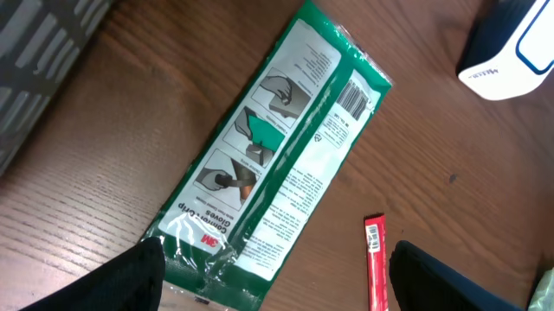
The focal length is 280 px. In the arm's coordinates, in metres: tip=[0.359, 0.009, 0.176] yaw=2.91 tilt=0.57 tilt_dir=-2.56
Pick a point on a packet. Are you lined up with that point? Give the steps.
Packet: at (229, 221)
Going straight down, the gripper lands at: (200, 182)
Gap right in the image ~ 0.026 m
Gap up in the image ~ -0.038 m
Image right, in the arm's axes = (cos(yaw), sin(yaw)) = (cos(2.91), sin(2.91)) = (-0.973, 0.230)
Image up, in the arm's axes = (-sin(yaw), cos(yaw)) = (-0.230, -0.973)
Move = gap right * image right + gap up * image up = 0.026 * (-0.973, 0.230) + (-0.038) * (-0.230, -0.973) = (-0.017, 0.043) m
Target = tip + move = (0.359, 0.009) + (-0.017, 0.043) = (0.342, 0.052) m
Distance to move = sqrt((-0.017)**2 + 0.043**2) = 0.046 m
Lined up (within 0.02 m)? 0.046 >= 0.02, so no
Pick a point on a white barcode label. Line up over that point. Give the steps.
White barcode label: at (372, 230)
Going straight down, the gripper lands at: (200, 182)
Gap right in the image ~ 0.203 m
Gap up in the image ~ -0.068 m
Image right, in the arm's axes = (cos(yaw), sin(yaw)) = (cos(2.91), sin(2.91)) = (-0.973, 0.230)
Image up, in the arm's axes = (-sin(yaw), cos(yaw)) = (-0.230, -0.973)
Move = gap right * image right + gap up * image up = 0.203 * (-0.973, 0.230) + (-0.068) * (-0.230, -0.973) = (-0.182, 0.113) m
Target = tip + move = (0.359, 0.009) + (-0.182, 0.113) = (0.177, 0.122) m
Distance to move = sqrt((-0.182)**2 + 0.113**2) = 0.214 m
Lined up to begin with (within 0.02 m)? 0.214 >= 0.02, so no
